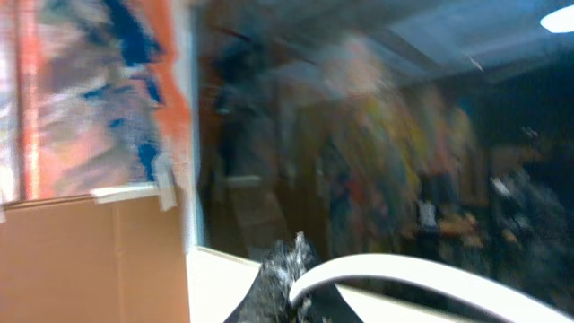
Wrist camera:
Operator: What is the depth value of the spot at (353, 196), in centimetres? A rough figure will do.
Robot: Looks like 74 centimetres.
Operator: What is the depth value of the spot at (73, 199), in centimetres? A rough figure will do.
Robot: Looks like 84 centimetres.
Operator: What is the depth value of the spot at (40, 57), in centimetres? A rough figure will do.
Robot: Looks like 79 centimetres.
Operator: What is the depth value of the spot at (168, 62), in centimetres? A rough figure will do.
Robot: Looks like 103 centimetres.
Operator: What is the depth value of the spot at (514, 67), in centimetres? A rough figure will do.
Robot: Looks like 54 centimetres.
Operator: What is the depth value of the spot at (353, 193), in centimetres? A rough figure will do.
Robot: Looks like 74 centimetres.
